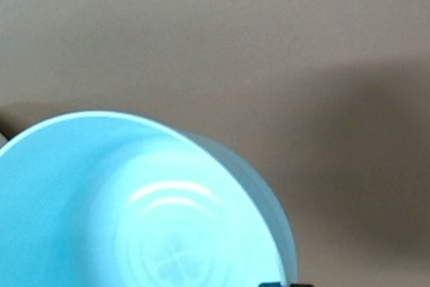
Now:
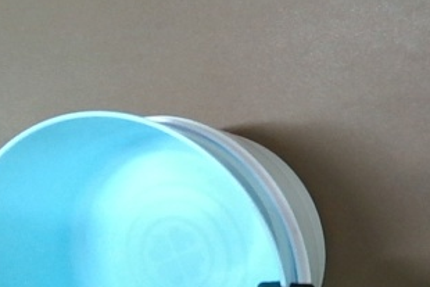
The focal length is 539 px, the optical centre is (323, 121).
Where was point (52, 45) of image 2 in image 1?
out of view
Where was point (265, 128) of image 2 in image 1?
out of view
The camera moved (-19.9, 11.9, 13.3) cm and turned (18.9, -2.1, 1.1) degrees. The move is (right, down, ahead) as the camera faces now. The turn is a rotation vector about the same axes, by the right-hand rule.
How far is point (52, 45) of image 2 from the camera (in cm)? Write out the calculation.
Match in image 1: out of view, so can't triangulate
Depth: about 27.8 cm
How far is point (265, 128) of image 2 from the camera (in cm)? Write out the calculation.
Match in image 1: out of view, so can't triangulate
Depth: about 23.8 cm
